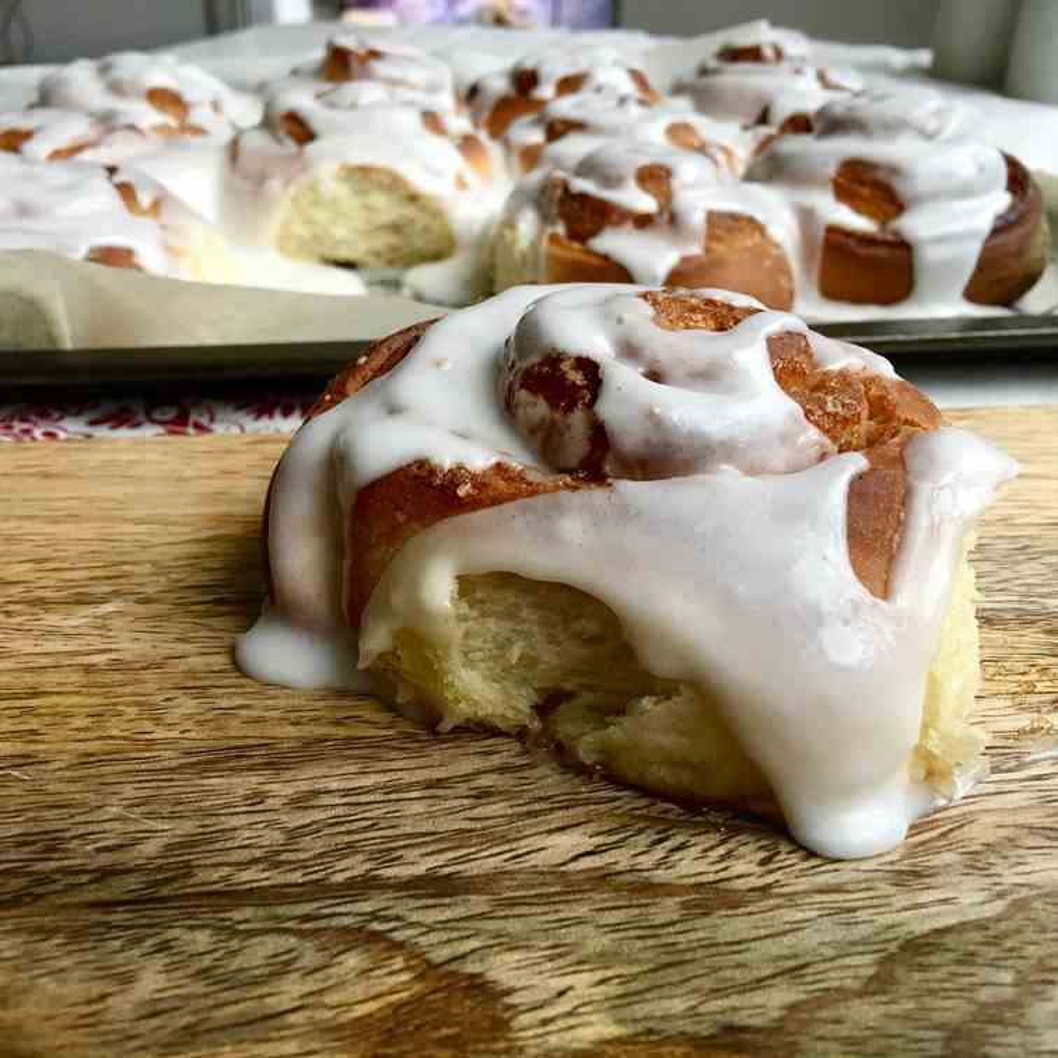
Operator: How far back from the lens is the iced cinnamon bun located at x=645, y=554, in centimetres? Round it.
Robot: 23
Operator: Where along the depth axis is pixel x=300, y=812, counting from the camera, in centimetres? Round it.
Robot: 23
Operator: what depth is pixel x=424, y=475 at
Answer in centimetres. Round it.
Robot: 24
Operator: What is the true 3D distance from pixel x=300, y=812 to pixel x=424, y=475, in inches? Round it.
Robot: 2
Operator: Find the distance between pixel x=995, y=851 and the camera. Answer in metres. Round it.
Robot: 0.22
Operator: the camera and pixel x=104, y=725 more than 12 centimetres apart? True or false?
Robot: true
